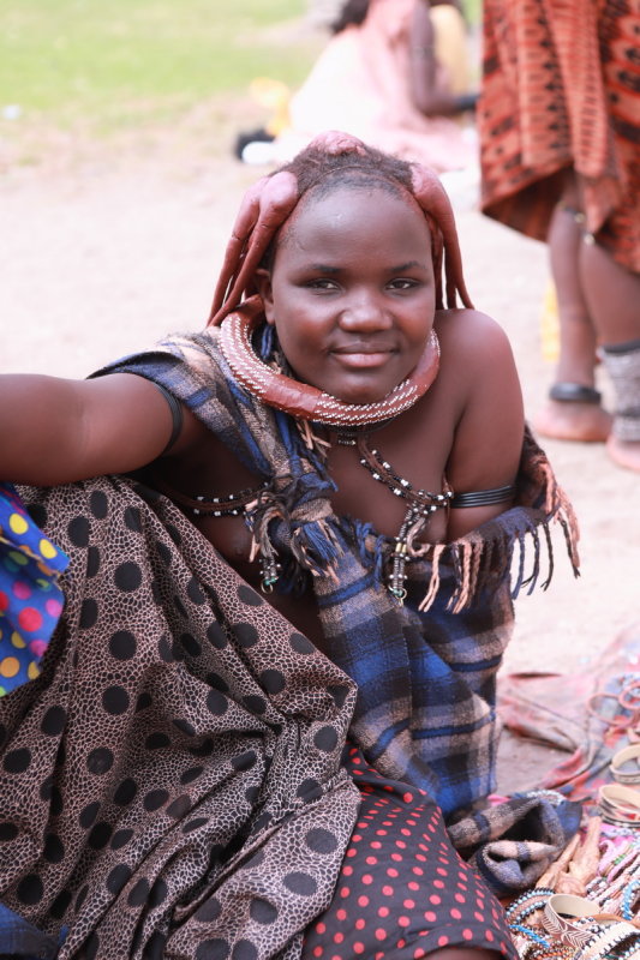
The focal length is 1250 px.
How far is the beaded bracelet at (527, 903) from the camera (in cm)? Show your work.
Edge pixels: (506, 914), (553, 891)
Real size ≈ 9.2 cm
Size in pixels = √((553 - 506)² + (914 - 891)²) = 52 px
Distance from the camera = focal length · real size / size in pixels = 1250 · 9.2 / 52 = 221.2 cm
